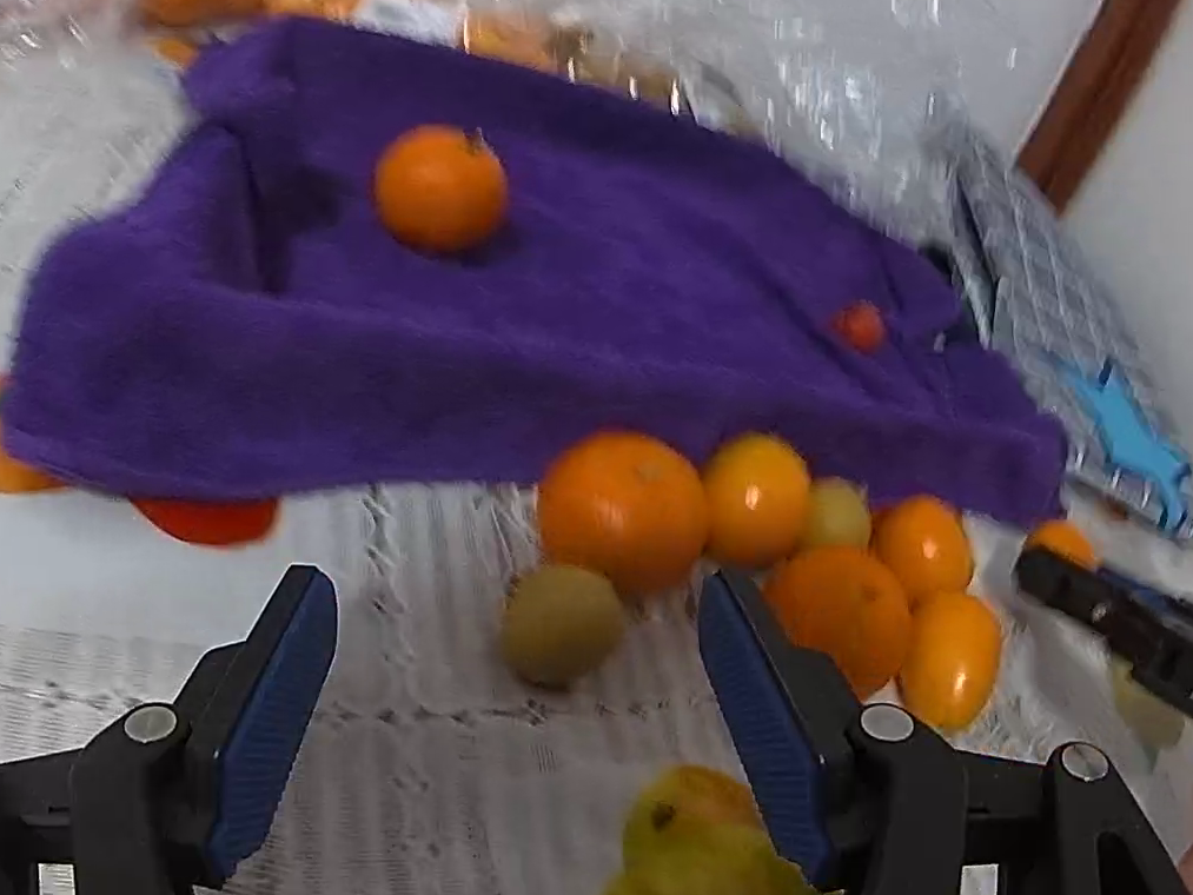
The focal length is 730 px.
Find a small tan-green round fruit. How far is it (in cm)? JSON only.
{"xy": [564, 621], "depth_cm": 13.6}
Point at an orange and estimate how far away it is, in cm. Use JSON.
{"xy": [623, 504], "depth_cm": 15.3}
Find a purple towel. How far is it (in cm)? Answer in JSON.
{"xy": [237, 335], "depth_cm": 13.8}
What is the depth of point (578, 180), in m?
0.314
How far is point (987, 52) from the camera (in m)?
0.321
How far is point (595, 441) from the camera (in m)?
0.165
